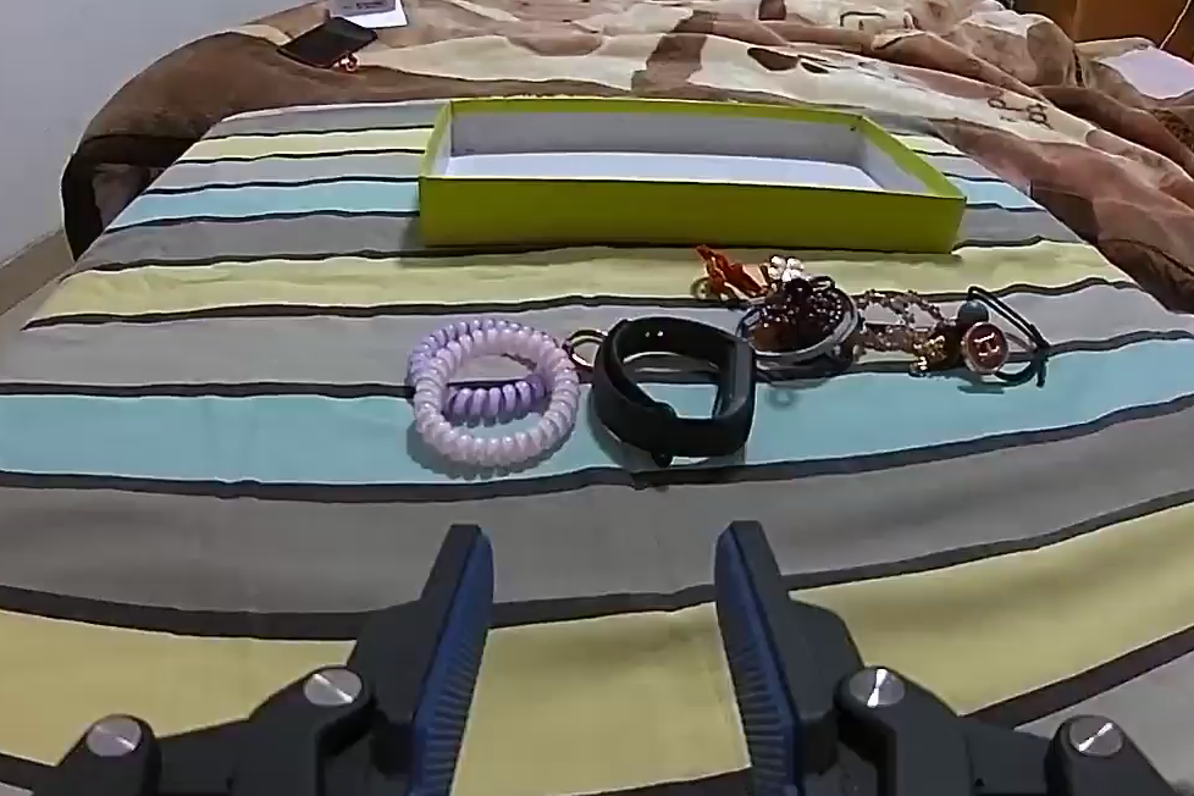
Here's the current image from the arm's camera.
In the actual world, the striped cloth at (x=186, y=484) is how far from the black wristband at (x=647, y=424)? approximately 14.5 centimeters
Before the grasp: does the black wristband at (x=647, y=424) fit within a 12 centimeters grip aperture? yes
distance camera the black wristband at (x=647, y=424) approximately 22.7 centimeters
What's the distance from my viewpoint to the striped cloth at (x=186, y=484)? approximately 20.4 centimeters
